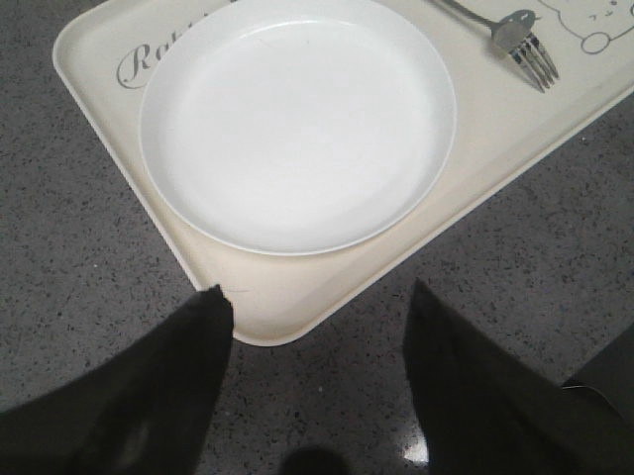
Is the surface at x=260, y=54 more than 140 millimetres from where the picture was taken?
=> yes
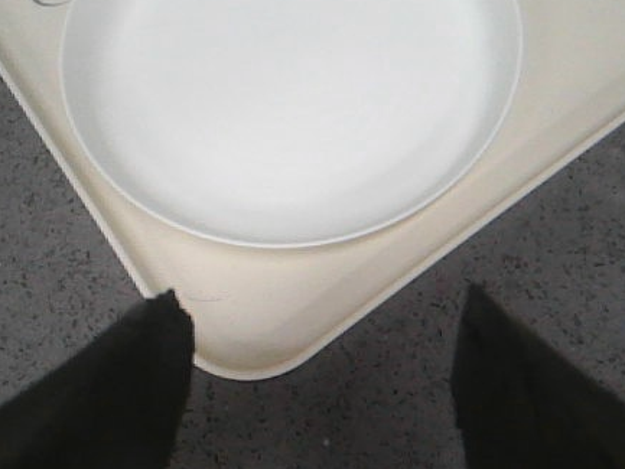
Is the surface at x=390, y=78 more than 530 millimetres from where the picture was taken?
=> no
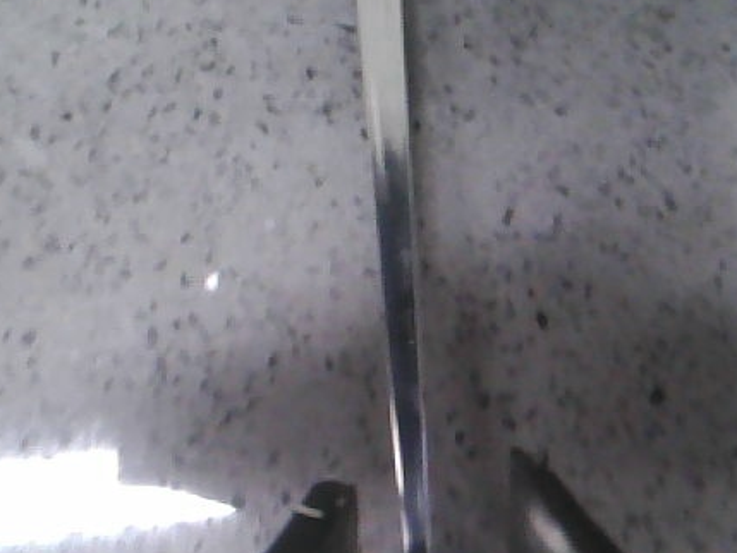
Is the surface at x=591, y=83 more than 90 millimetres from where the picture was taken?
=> yes
